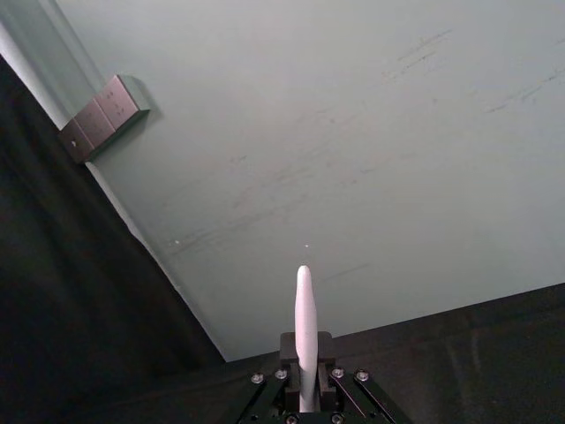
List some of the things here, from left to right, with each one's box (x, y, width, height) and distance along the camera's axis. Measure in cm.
black curtain: [0, 58, 223, 364]; 86.1 cm
metal block: [58, 118, 36, 45]; 85.8 cm
metal block: [75, 99, 41, 49]; 81.7 cm
metal block: [95, 75, 53, 55]; 76.8 cm

